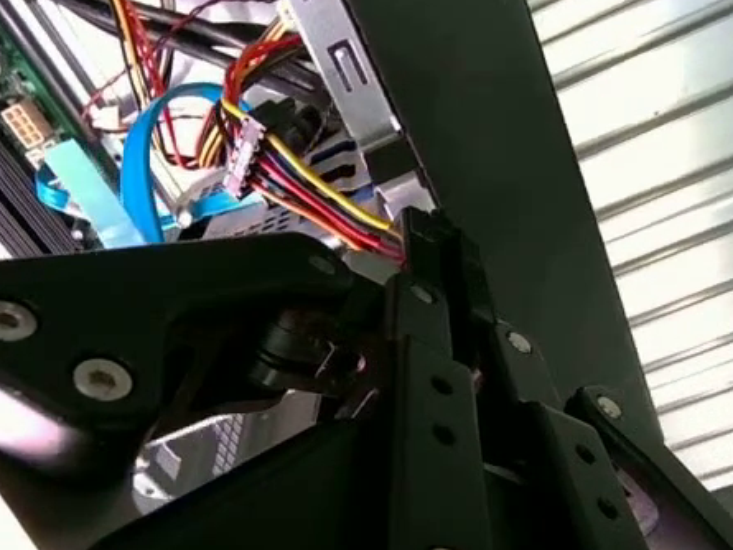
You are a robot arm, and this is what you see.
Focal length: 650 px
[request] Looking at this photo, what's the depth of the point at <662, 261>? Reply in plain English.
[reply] Its depth is about 38.0 centimetres.
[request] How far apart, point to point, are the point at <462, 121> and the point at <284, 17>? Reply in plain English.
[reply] About 10.2 centimetres, straight-line.
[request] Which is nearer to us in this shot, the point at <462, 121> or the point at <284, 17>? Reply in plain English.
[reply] Should be the point at <462, 121>.
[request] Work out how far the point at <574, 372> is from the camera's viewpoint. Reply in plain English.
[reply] 19.5 centimetres or so.
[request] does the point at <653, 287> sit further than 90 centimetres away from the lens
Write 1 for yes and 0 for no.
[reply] 0
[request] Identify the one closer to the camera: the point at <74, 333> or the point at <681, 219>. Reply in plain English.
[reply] Should be the point at <74, 333>.
